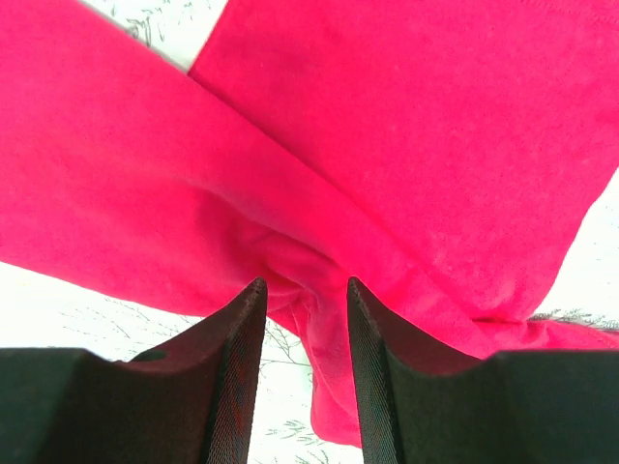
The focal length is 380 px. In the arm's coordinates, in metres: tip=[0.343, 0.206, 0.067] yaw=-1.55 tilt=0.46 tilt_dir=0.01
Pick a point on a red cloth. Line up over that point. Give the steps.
Red cloth: pixel (422, 149)
Where the gripper would land: (307, 243)
Gap right in the image ≈ 0.054 m
Gap up in the image ≈ 0.044 m
Image right, in the arm's axes = (cos(yaw), sin(yaw)) = (cos(-1.55), sin(-1.55)) = (0.021, -1.000)
Image up, in the arm's axes = (-sin(yaw), cos(yaw)) = (1.000, 0.021)
Move = gap right × image right + gap up × image up = 0.054 × (0.021, -1.000) + 0.044 × (1.000, 0.021) = (0.045, -0.053) m
New position = tip + move = (0.343, 0.206) + (0.045, -0.053) = (0.388, 0.153) m
Distance to move = √(0.045² + (-0.053)²) = 0.070 m
Lined up already (within 0.02 m)? 0.070 ≥ 0.02, so no
